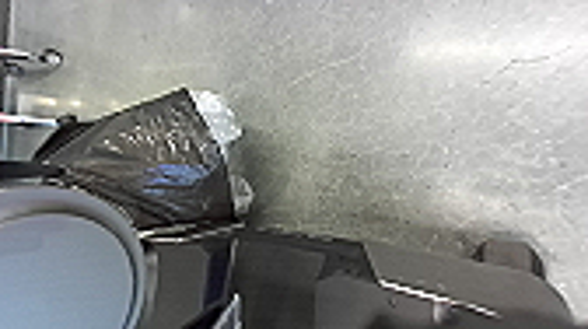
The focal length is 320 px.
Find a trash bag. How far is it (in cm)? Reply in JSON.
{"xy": [138, 155], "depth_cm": 55.3}
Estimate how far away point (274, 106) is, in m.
0.740
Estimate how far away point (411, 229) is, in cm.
57.0
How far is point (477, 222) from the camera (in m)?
0.513
